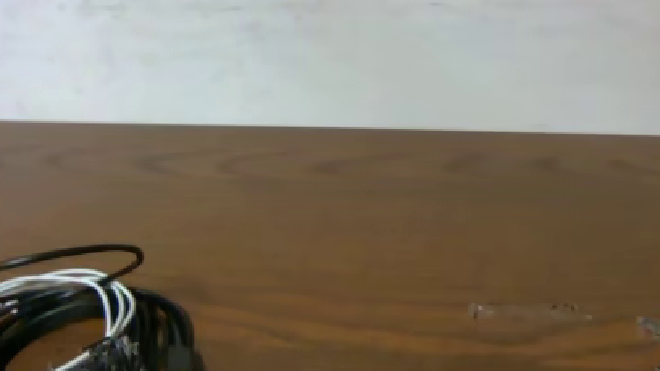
<question>Would you say the faint pale scuff at (522, 308) lies more than 9 inches from where the camera is? Answer yes or no.</question>
<answer>yes</answer>
<question>Which is at less depth: the surface at (607, 265) or the surface at (28, 144)? Reply in plain English.</question>
<answer>It looks like the surface at (607, 265) is nearer.</answer>
<question>Is the surface at (257, 216) set back farther from the camera than the surface at (16, 284)? Answer yes or no.</question>
<answer>yes</answer>
<question>Between the surface at (599, 120) and the surface at (250, 223), which is further from where the shot was taken? Reply in plain English.</question>
<answer>The surface at (599, 120) is farther.</answer>
